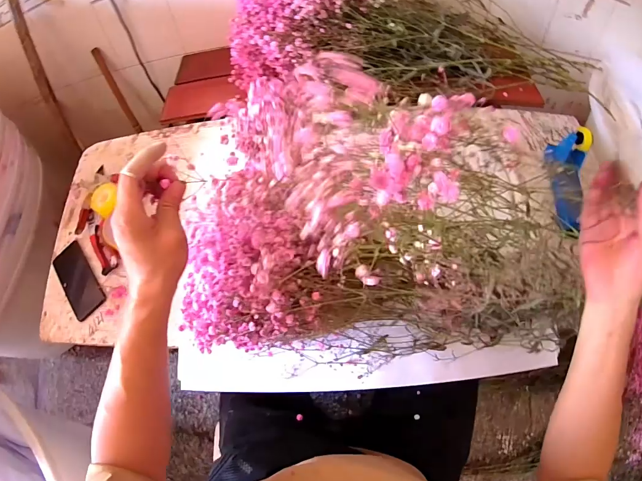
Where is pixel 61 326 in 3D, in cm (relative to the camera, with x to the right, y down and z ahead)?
(-49.8, 15.9, 58.9)

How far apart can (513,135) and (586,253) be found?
19.83 inches

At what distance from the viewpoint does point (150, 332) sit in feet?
1.051

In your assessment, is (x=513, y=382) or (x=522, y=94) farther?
(x=513, y=382)

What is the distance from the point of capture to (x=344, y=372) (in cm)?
49.5

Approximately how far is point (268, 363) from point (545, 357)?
1.425 ft

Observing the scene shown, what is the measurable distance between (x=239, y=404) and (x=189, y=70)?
0.761 m

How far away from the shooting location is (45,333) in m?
0.587

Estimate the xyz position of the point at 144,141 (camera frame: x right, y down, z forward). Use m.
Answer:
(-0.392, -0.224, 0.761)

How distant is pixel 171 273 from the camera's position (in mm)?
323

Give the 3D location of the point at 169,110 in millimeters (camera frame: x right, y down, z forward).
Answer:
(-350, -305, 793)

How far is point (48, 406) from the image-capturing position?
1101mm

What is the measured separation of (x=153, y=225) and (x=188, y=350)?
0.308 metres

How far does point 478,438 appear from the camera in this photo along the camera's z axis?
100.4 centimetres

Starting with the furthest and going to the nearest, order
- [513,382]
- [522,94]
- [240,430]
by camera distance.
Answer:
[513,382], [522,94], [240,430]

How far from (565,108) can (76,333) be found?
1.633m

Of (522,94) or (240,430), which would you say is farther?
(522,94)

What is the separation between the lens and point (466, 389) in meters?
0.628

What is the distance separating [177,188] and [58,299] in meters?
0.487

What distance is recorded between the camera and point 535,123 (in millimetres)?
743

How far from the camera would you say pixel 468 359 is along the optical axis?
497mm

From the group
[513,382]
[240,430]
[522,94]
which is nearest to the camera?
[240,430]
